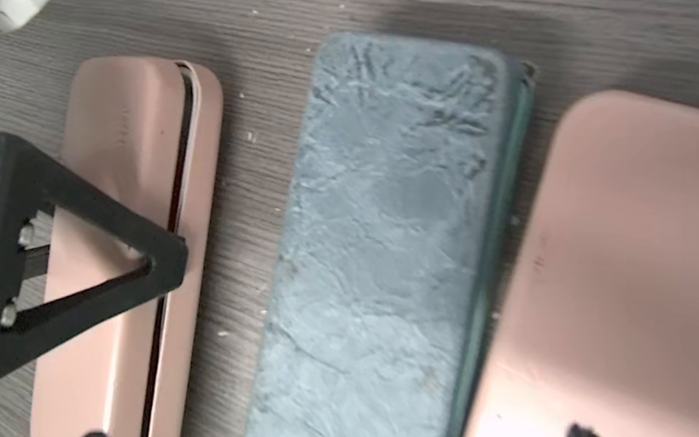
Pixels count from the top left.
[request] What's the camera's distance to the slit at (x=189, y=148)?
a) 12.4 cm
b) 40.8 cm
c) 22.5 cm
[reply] c) 22.5 cm
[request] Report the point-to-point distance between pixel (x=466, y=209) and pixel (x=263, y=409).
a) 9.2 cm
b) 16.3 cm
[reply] a) 9.2 cm
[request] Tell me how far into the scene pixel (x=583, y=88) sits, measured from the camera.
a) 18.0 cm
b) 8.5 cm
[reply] a) 18.0 cm
